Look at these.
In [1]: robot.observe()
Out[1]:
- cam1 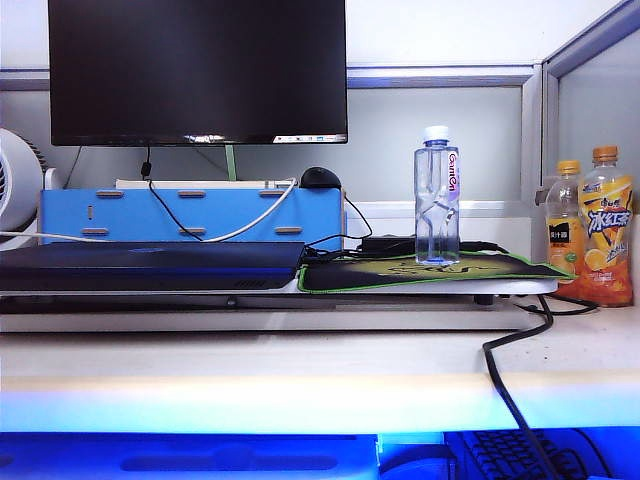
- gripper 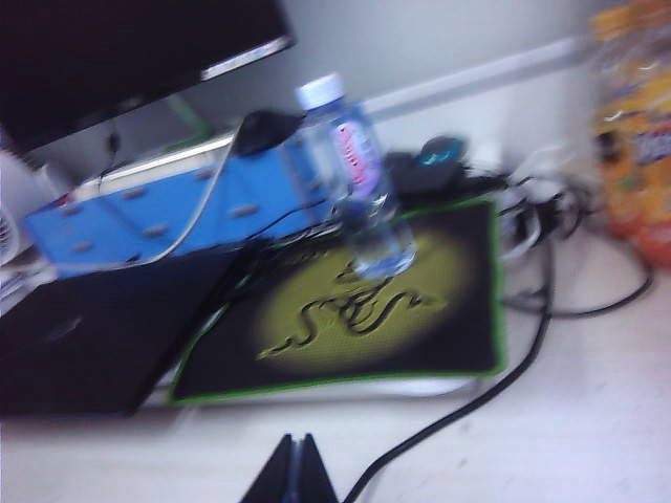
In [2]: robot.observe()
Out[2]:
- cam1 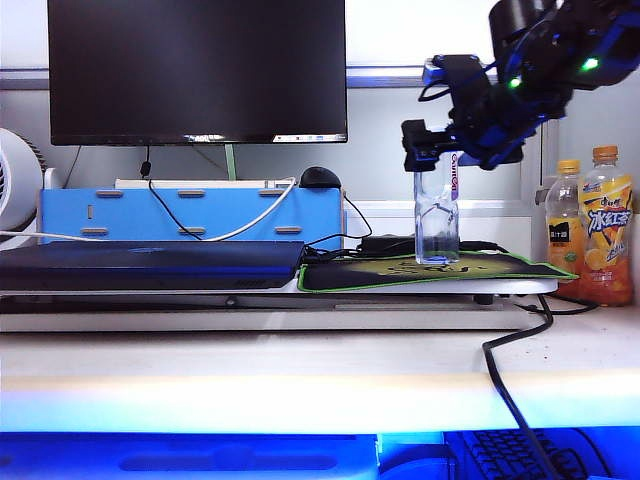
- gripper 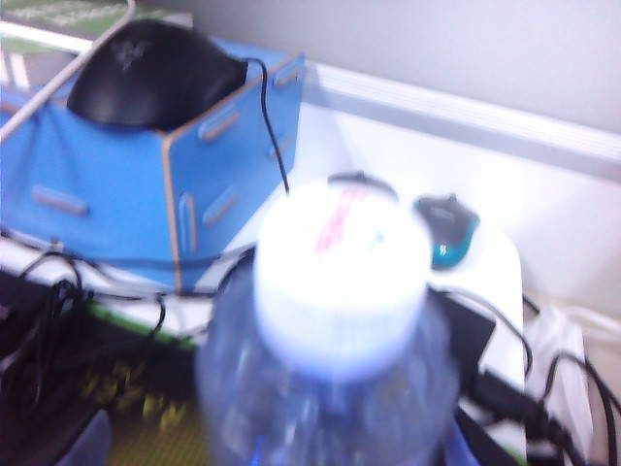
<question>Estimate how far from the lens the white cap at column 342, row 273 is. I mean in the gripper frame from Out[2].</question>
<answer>7.4 cm</answer>
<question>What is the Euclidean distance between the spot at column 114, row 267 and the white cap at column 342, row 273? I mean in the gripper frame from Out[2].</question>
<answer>27.3 cm</answer>
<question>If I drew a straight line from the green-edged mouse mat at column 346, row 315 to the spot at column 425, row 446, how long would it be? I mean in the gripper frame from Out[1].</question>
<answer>12.1 cm</answer>
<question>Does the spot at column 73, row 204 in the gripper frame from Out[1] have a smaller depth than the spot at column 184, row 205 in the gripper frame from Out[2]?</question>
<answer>No</answer>
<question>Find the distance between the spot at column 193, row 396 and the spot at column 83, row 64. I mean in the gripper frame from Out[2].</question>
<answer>19.5 cm</answer>
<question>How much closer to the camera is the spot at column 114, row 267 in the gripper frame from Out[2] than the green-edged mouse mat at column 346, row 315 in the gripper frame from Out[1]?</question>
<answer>10.3 cm</answer>
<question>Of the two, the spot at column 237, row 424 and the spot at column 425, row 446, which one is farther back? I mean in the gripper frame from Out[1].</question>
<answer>The spot at column 237, row 424</answer>
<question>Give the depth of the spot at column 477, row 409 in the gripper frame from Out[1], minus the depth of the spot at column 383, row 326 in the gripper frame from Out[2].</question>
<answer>28.2 cm</answer>
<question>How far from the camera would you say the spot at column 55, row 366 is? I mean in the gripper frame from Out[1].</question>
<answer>46.8 cm</answer>
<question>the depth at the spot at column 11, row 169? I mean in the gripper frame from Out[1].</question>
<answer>83.5 cm</answer>
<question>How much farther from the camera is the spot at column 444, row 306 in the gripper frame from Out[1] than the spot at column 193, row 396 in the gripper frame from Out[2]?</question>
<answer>12.3 cm</answer>
